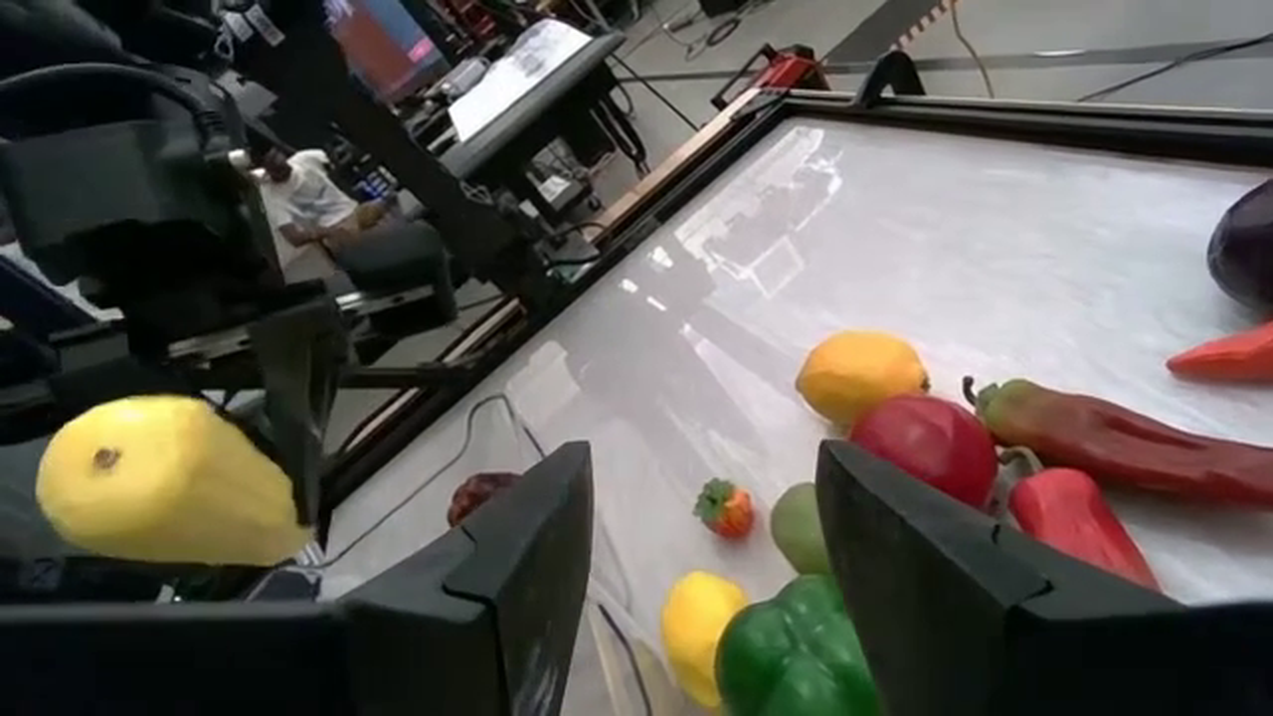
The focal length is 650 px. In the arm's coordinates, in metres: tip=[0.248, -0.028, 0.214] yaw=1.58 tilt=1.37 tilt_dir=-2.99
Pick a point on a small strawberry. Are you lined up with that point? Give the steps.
Small strawberry: at (723, 508)
Going straight down, the gripper lands: below the picture
Gap right in the picture ≈ -0.092 m
Gap up in the picture ≈ 0.190 m
Picture right, in the arm's axes = (cos(yaw), sin(yaw)) = (cos(1.58), sin(1.58)) = (-0.009, 1.000)
Picture up, in the arm's axes = (-sin(yaw), cos(yaw)) = (-1.000, -0.009)
Move = gap right × picture right + gap up × picture up = -0.092 × (-0.009, 1.000) + 0.190 × (-1.000, -0.009) = (-0.189, -0.094) m
Goal = tip + move = (0.248, -0.028) + (-0.189, -0.094) = (0.059, -0.122) m
Length of the move = √((-0.189)² + (-0.094)²) = 0.211 m
Lined up (within 0.02 m)? 0.211 ≥ 0.02, so no
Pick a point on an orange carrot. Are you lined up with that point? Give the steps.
Orange carrot: at (1230, 358)
Going straight down, the gripper lands: below the picture
Gap right in the picture ≈ 0.158 m
Gap up in the picture ≈ 0.161 m
Picture right, in the arm's axes = (cos(yaw), sin(yaw)) = (cos(1.58), sin(1.58)) = (-0.009, 1.000)
Picture up, in the arm's axes = (-sin(yaw), cos(yaw)) = (-1.000, -0.009)
Move = gap right × picture right + gap up × picture up = 0.158 × (-0.009, 1.000) + 0.161 × (-1.000, -0.009) = (-0.162, 0.157) m
Goal = tip + move = (0.248, -0.028) + (-0.162, 0.157) = (0.086, 0.129) m
Length of the move = √((-0.162)² + 0.157²) = 0.226 m
Lined up (within 0.02 m)? 0.226 ≥ 0.02, so no
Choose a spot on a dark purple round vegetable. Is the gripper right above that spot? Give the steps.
Dark purple round vegetable: at (1240, 251)
Going straight down, the gripper lands: below the picture
Gap right in the picture ≈ 0.185 m
Gap up in the picture ≈ 0.188 m
Picture right, in the arm's axes = (cos(yaw), sin(yaw)) = (cos(1.58), sin(1.58)) = (-0.009, 1.000)
Picture up, in the arm's axes = (-sin(yaw), cos(yaw)) = (-1.000, -0.009)
Move = gap right × picture right + gap up × picture up = 0.185 × (-0.009, 1.000) + 0.188 × (-1.000, -0.009) = (-0.190, 0.183) m
Goal = tip + move = (0.248, -0.028) + (-0.190, 0.183) = (0.058, 0.155) m
Length of the move = √((-0.190)² + 0.183²) = 0.264 m
Lined up (within 0.02 m)? 0.264 ≥ 0.02, so no
